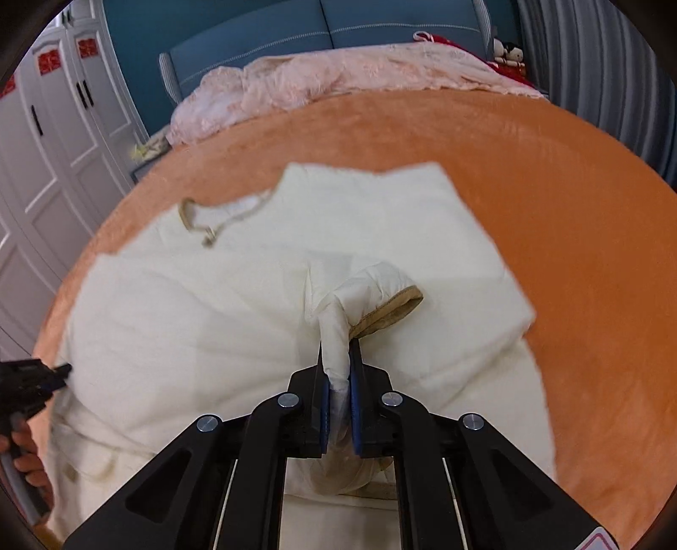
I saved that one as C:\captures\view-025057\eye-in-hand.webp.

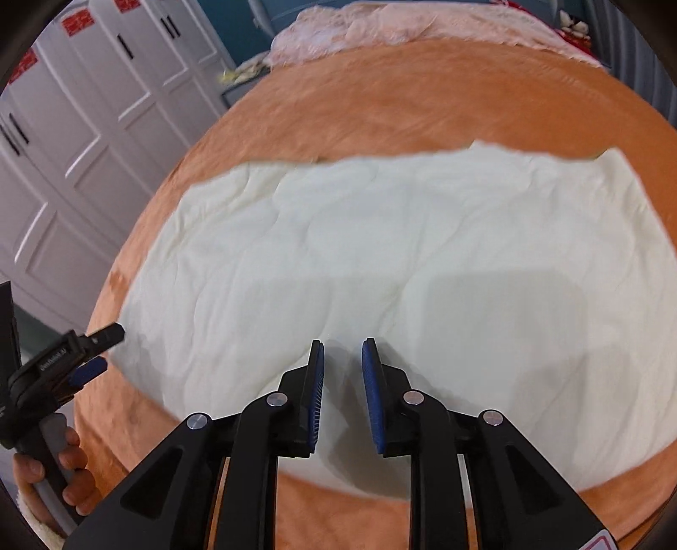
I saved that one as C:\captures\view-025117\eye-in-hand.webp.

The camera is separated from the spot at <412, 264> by 15.1 cm.
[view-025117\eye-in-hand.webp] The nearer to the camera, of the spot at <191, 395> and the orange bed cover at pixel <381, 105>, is the spot at <191, 395>.
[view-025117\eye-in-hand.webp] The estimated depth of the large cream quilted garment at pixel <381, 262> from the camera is 15.7 cm.
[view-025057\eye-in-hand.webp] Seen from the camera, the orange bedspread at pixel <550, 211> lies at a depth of 21.3 cm.
